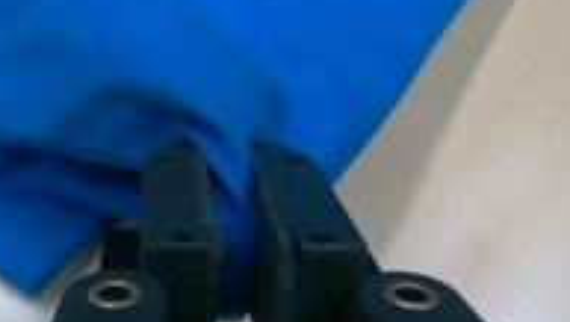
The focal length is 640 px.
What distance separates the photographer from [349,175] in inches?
6.31

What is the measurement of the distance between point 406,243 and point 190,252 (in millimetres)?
84

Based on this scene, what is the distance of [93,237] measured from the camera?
0.436 feet

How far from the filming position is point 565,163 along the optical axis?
0.563 feet

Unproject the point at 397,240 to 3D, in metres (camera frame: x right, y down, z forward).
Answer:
(0.025, 0.019, 0.154)

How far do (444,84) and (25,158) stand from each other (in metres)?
0.11

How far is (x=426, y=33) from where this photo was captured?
6.93 inches

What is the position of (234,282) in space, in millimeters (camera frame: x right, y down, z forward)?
(-8, 19, 102)

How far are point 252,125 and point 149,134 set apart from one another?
0.02m

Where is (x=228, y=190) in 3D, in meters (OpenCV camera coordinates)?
(-0.010, 0.005, 0.110)

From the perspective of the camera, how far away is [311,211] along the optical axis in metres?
0.09

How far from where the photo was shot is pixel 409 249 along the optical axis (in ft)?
0.50

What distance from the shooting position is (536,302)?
5.97 inches

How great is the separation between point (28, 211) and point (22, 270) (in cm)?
1.4

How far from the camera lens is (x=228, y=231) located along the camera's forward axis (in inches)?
4.09

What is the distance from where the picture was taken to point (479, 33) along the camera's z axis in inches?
7.46
